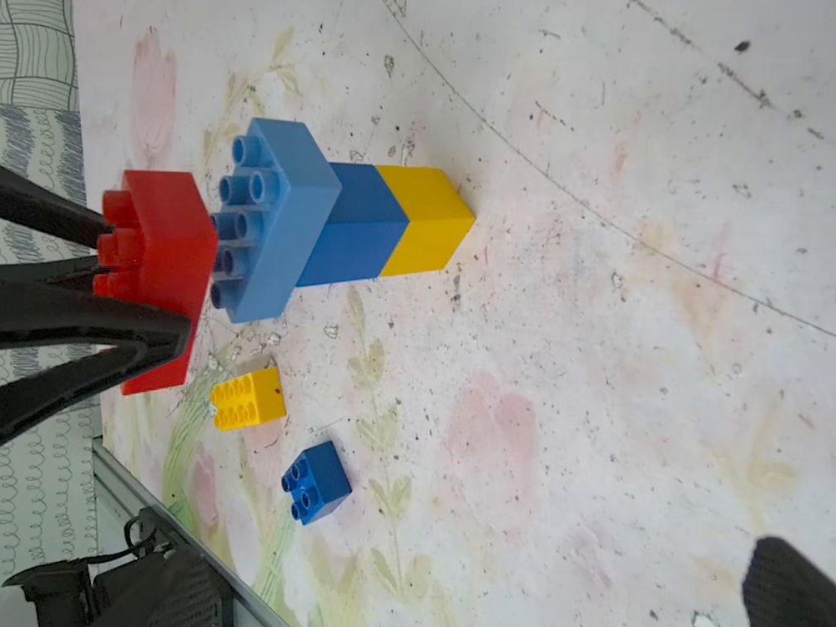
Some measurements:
**How far away is the small yellow block seen at (436, 210) from the hand's fingertips in cm? No need to be exact.**
15 cm

